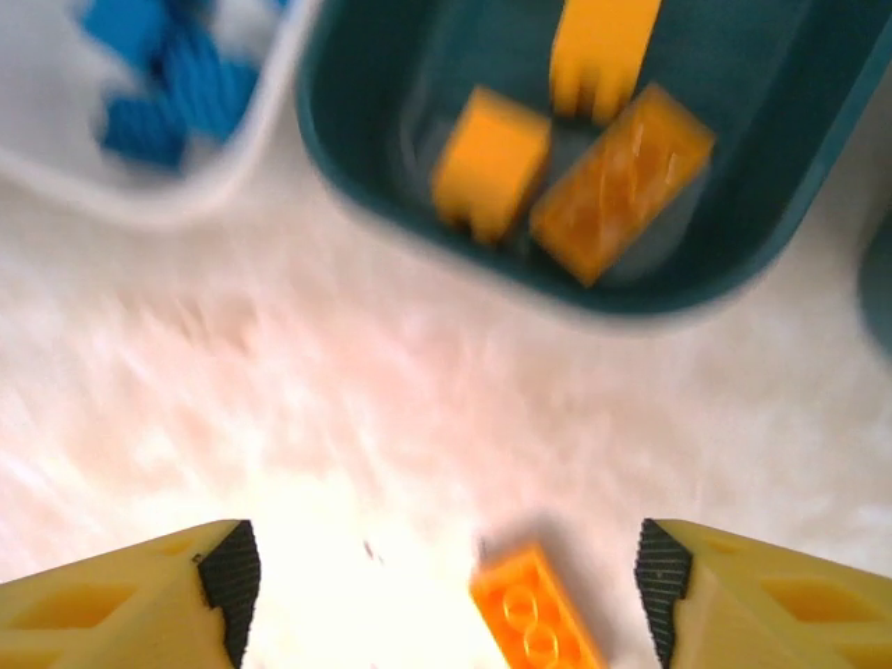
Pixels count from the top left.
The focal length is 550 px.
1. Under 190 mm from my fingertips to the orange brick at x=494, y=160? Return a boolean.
true
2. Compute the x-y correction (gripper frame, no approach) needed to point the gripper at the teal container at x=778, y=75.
Aligning the claw with the teal container at x=778, y=75 in the gripper's frame takes 129 mm to the right and 73 mm up.
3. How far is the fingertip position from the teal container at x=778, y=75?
223 mm away.
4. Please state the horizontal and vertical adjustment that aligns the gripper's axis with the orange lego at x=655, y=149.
77 mm to the right and 48 mm up to line up with the orange lego at x=655, y=149.
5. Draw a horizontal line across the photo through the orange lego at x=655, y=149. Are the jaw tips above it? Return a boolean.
False.
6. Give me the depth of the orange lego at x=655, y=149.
Roughly 201 mm from the viewpoint.
